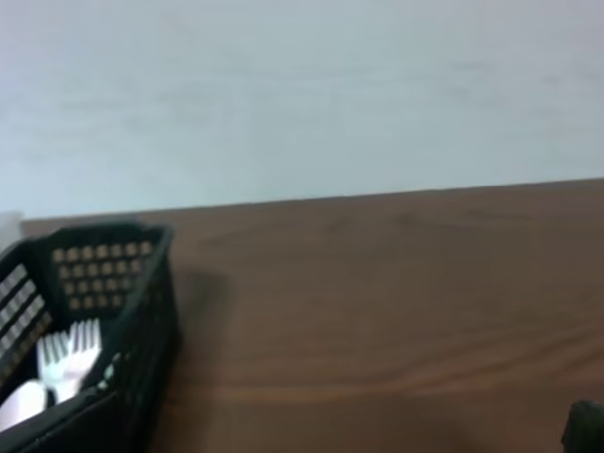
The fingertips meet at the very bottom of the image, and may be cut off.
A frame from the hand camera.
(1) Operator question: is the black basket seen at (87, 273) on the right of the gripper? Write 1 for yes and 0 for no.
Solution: 0
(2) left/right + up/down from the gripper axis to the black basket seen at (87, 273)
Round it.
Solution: It's 21 centimeters left and 10 centimeters down in the gripper's frame.
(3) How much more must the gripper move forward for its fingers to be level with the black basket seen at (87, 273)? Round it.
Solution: Close to 28 centimeters.
